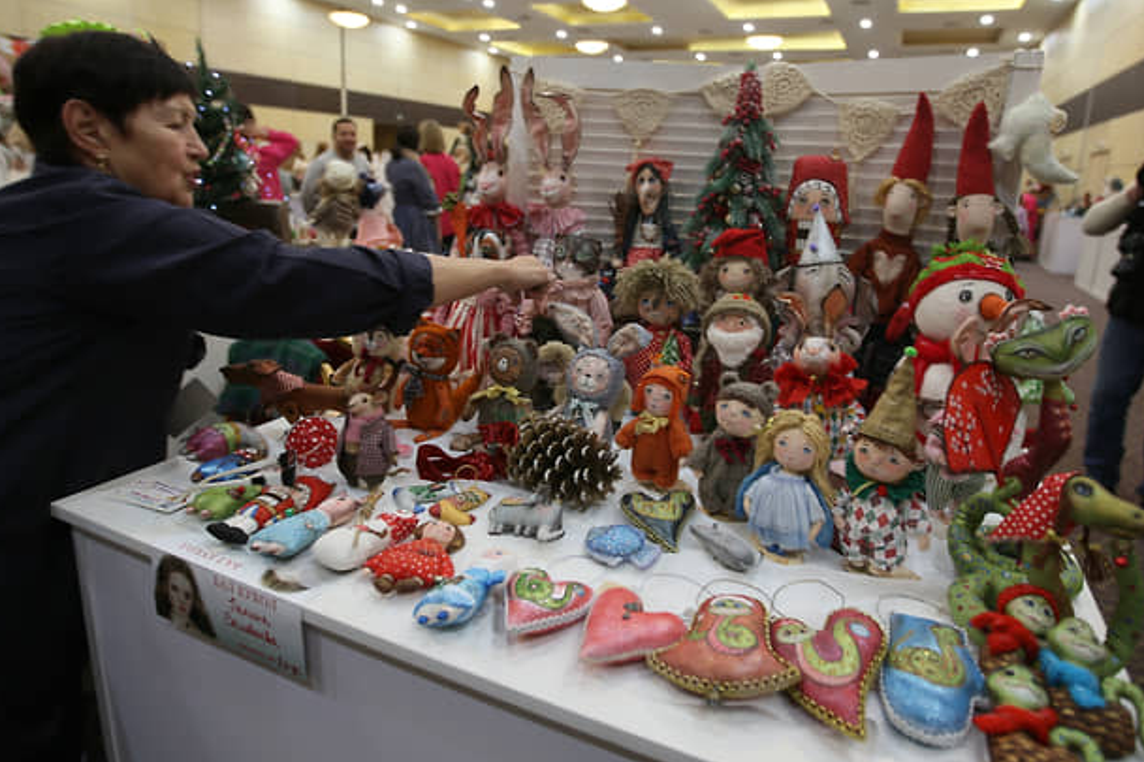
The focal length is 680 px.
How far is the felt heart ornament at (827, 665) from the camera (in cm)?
99.1
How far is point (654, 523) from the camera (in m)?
1.452
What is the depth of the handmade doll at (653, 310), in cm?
209.8
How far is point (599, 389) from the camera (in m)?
1.803
